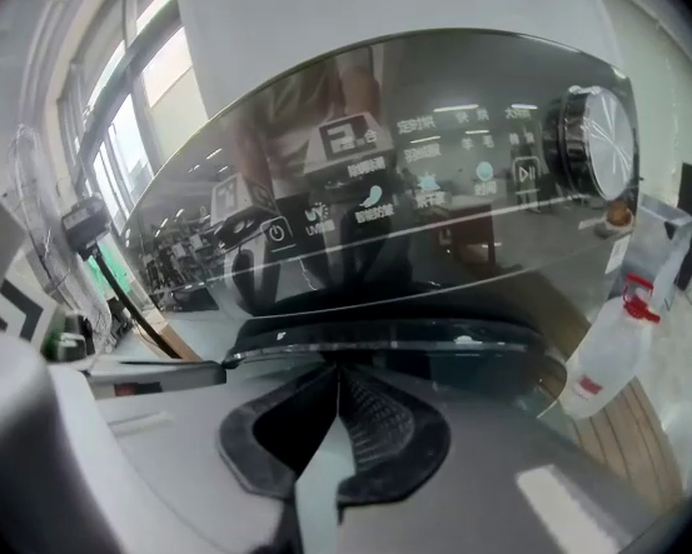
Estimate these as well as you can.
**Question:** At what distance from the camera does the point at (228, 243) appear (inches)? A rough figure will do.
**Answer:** roughly 5in

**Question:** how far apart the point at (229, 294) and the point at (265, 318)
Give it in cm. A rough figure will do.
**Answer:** roughly 4cm

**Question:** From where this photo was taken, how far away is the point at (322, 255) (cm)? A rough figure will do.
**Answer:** roughly 11cm

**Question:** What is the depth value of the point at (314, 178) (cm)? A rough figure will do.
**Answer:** roughly 9cm

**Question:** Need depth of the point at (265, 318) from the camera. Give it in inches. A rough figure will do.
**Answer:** roughly 6in

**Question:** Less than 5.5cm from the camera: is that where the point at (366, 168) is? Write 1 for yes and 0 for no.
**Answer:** 0

